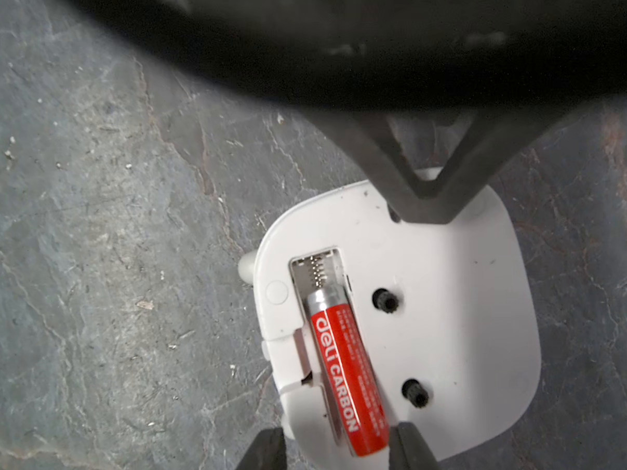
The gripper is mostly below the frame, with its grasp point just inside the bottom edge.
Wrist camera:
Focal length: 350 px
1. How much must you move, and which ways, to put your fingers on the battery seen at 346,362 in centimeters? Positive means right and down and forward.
[+0.2, -1.4, +1.9]
